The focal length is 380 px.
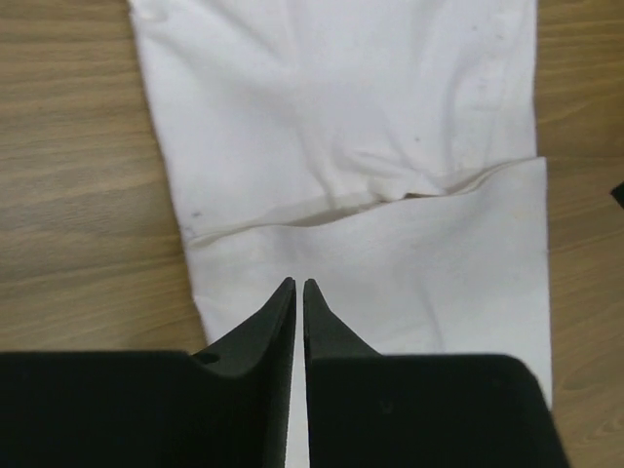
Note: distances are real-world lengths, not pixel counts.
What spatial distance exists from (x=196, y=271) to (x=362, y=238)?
0.09 meters

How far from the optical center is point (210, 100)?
0.620ft

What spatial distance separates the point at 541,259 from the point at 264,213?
0.21 metres

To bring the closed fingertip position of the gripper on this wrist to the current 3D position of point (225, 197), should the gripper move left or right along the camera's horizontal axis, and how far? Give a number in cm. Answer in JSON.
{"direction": "left", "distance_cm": 3.9}

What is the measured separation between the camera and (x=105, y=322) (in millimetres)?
193

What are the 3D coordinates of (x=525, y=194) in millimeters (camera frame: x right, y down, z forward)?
(144, -30, 260)

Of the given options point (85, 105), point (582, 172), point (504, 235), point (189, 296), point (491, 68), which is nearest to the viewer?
point (85, 105)

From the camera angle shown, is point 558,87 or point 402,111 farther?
point 558,87

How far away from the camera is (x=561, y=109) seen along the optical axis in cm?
26.7

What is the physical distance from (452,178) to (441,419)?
22.9 centimetres

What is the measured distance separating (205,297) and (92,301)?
0.06m

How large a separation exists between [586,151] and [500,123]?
0.09m

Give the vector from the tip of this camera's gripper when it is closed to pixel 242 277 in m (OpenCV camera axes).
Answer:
(-0.032, 0.002, 0.054)

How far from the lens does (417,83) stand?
0.22m

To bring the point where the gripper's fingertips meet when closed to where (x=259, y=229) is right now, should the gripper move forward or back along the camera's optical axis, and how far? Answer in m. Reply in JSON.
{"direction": "forward", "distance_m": 0.054}

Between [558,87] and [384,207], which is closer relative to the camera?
[384,207]

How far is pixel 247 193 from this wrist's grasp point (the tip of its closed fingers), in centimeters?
7.0

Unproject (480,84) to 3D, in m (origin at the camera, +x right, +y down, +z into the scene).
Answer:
(0.103, -0.096, 0.234)

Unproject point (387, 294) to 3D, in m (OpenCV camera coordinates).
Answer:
(0.044, 0.034, 0.233)

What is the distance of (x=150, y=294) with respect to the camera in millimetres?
198

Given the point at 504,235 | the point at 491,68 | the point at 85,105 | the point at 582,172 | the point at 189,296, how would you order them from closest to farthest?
the point at 85,105 → the point at 189,296 → the point at 491,68 → the point at 504,235 → the point at 582,172

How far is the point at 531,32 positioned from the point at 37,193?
0.978 ft

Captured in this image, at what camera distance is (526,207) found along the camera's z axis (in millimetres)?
263

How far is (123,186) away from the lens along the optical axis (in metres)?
0.18

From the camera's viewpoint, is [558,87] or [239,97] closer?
[239,97]

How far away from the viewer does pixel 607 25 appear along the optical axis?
266 millimetres

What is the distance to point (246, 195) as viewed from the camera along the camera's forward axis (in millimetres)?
197
